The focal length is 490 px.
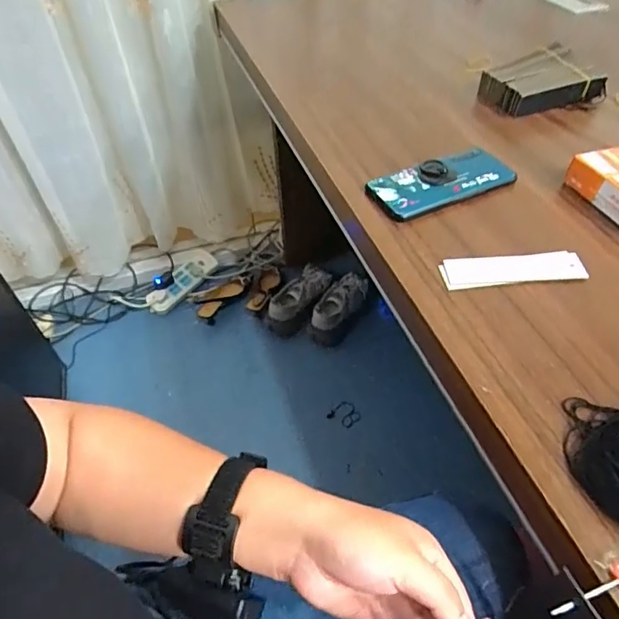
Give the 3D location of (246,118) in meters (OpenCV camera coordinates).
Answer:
(-0.168, -0.513, 1.309)

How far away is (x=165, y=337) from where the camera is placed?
1405 millimetres

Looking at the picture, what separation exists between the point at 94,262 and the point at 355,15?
0.945 metres

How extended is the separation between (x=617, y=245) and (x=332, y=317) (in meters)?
0.907

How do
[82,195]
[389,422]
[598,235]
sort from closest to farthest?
[598,235]
[389,422]
[82,195]

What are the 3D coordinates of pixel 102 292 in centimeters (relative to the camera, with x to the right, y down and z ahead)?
(-61.7, -5.1, 145.4)

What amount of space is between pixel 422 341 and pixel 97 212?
1.156m

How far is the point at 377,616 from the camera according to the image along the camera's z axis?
0.317 meters

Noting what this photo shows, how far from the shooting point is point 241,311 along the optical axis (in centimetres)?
141.1

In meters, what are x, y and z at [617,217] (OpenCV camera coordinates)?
(0.309, -0.093, 0.489)

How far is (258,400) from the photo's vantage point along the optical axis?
1357mm

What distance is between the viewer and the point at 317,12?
1053 millimetres

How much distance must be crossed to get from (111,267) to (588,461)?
136.7 centimetres

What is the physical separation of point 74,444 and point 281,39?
3.486ft

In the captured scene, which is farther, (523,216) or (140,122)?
(140,122)

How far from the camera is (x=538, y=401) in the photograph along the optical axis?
362 mm

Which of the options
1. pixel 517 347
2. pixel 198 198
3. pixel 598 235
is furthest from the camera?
pixel 198 198

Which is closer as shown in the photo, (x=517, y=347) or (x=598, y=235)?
(x=517, y=347)

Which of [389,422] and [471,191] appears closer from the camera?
[471,191]

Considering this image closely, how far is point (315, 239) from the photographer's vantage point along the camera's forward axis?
156.5cm

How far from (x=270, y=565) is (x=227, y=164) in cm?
125.9

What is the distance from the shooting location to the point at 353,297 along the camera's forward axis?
4.442 ft

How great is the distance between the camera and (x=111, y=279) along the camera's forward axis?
1436 millimetres
